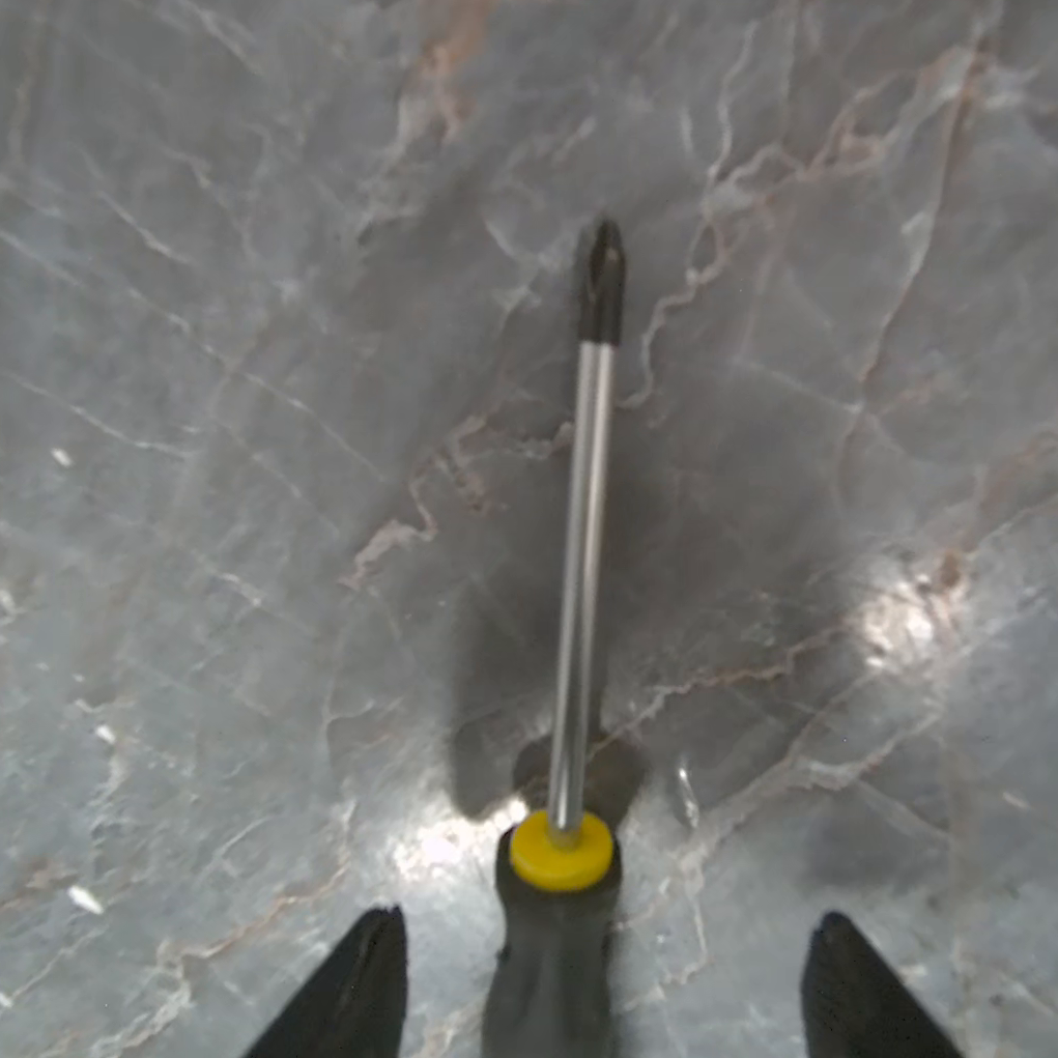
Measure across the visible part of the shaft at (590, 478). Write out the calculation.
Real span ~ 7.6 cm
Endpoints: (567, 844), (607, 220)
Apparent span = sqrt((607 - 567)**2 + (844 - 220)**2) = 625 px
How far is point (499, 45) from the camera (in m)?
0.077
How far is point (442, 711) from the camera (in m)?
0.102
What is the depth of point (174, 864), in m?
0.116
